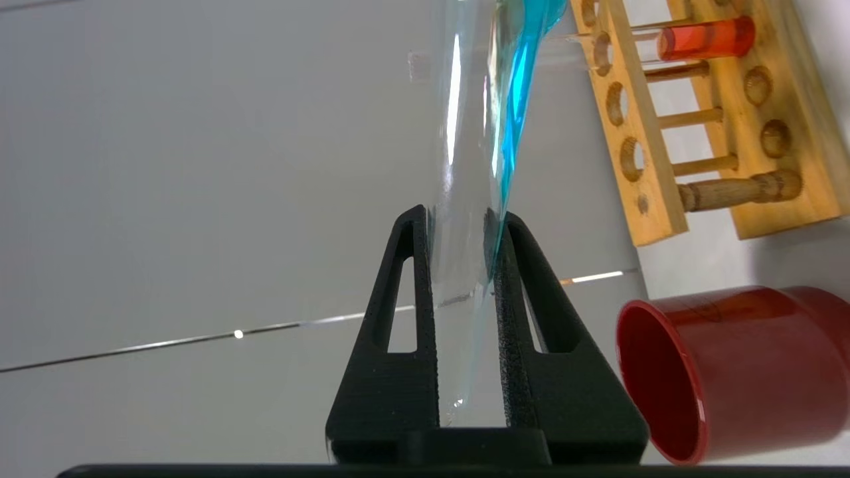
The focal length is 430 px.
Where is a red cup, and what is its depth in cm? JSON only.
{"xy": [733, 354], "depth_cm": 18.8}
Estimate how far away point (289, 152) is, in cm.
45.0
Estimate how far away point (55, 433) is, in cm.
41.9
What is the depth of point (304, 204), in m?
0.440
